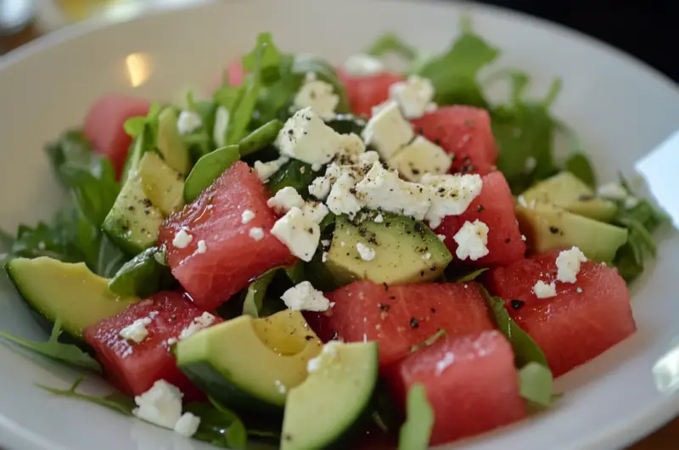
viewer distance to the green leafy green at column 101, row 401: 0.219 m
nearer of the white cheese crumble at column 308, row 138 and the avocado slice at column 249, row 360: The avocado slice
the pink watermelon chunk at column 402, row 315 longest dimension: 0.038 m
the feta cheese crumble at column 388, row 131 measured width: 0.012 m
breadth of the white cheese crumble at column 308, row 138: 0.015 m
